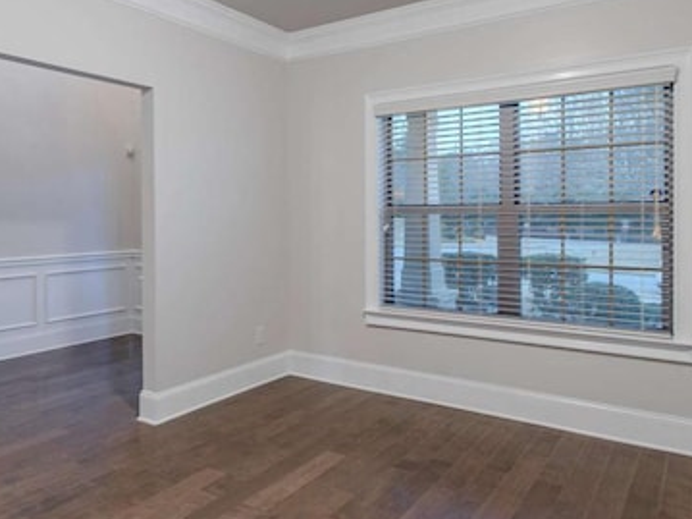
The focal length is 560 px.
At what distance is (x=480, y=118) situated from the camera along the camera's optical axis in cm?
363

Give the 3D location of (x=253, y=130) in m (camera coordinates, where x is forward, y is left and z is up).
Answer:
(4.10, 0.70, 0.98)

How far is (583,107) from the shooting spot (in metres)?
3.27

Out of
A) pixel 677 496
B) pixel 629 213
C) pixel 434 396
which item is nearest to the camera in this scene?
pixel 677 496

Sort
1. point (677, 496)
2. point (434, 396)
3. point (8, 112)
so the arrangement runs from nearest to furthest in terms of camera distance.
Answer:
point (677, 496)
point (434, 396)
point (8, 112)

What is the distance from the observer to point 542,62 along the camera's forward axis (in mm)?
3336

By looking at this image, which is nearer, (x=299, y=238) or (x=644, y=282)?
(x=644, y=282)

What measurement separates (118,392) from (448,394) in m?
2.36

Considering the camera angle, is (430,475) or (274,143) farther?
(274,143)

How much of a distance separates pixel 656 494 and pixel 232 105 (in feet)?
11.0

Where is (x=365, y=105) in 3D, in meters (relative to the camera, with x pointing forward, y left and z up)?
(4.02, -0.14, 1.14)

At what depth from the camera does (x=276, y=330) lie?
174 inches

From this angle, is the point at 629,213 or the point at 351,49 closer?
the point at 629,213

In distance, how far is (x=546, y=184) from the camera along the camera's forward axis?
344 centimetres

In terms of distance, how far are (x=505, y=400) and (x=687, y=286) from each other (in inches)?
49.0

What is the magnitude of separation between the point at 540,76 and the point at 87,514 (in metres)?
3.31

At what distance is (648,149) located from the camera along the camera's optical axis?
10.2ft

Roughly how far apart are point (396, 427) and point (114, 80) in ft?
8.74

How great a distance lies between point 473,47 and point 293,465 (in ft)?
9.05

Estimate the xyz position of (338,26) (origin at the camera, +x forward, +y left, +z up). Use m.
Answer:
(4.02, 0.06, 1.74)

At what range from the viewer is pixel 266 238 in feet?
14.1

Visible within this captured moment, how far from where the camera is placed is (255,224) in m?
4.18

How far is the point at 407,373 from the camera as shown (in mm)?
4000
